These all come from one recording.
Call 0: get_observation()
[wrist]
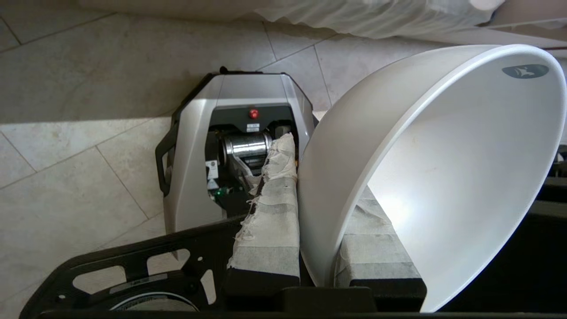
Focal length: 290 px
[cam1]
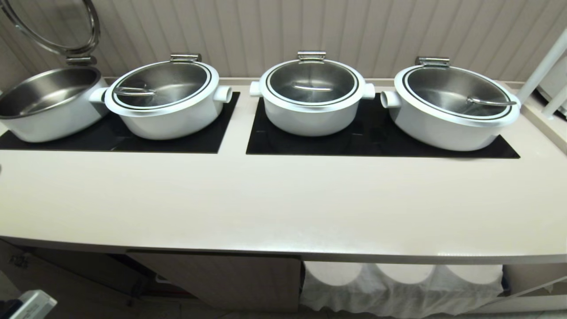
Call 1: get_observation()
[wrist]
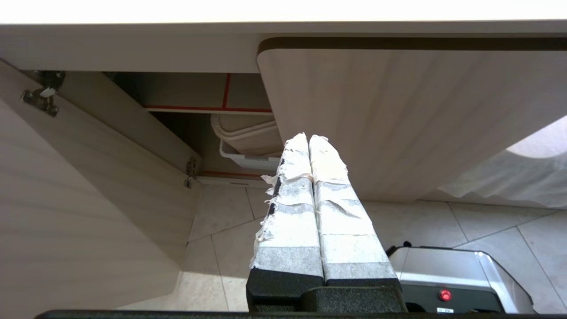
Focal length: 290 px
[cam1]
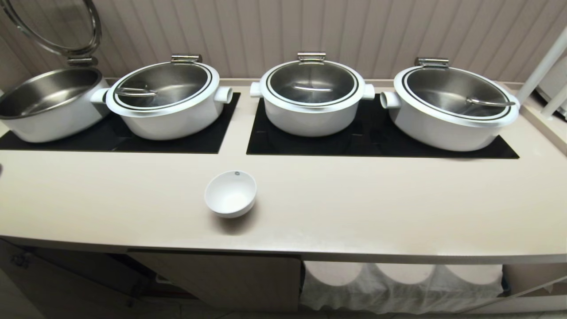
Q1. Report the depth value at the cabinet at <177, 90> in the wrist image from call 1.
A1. 76.6 centimeters from the camera.

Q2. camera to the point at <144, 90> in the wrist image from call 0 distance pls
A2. Estimated at 96.2 centimeters.

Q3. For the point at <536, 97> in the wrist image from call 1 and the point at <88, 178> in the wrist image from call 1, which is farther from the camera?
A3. The point at <88, 178> in the wrist image from call 1, by depth.

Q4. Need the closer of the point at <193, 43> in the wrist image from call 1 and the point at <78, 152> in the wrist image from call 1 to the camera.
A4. The nearer one is the point at <193, 43> in the wrist image from call 1.

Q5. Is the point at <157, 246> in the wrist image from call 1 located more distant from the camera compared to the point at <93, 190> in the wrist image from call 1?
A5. Yes

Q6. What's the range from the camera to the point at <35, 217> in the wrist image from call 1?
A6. 50.3 centimeters.

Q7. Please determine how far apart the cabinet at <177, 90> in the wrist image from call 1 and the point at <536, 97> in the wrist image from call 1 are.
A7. I'd say 73.5 centimeters.

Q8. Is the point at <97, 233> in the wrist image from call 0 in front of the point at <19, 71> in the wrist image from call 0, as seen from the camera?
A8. No

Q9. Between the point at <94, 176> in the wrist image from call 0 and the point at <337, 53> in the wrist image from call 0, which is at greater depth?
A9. The point at <337, 53> in the wrist image from call 0, by depth.

